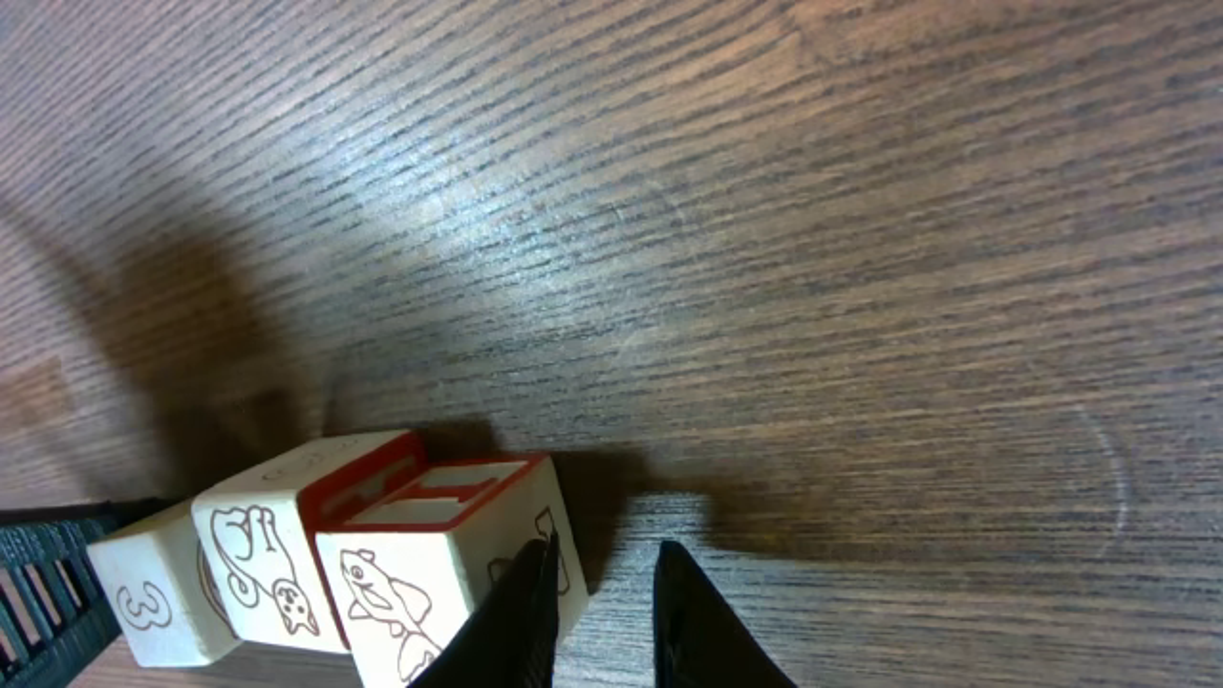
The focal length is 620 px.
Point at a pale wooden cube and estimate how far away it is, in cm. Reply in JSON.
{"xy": [417, 555], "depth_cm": 9.2}
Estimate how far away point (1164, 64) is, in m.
0.066
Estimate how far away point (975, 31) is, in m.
0.073
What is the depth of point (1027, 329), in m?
0.077
